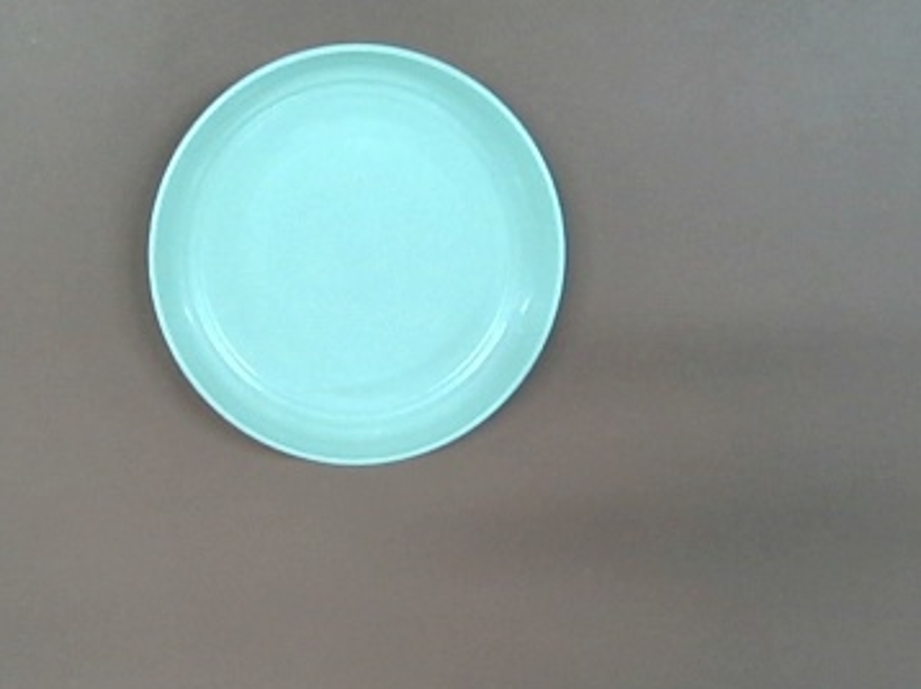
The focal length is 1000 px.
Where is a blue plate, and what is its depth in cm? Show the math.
Location: (356, 250)
Endpoints: (356, 44), (356, 464)
Span in pixels = 464 - 44 = 420 px
True span ≈ 19.9 cm
Depth = focal length × true span / span in pixels = 1000 × 19.9 / 420 = 47.4 cm
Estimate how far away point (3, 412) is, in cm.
51.8
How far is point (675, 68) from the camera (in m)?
0.475
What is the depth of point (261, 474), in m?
0.536
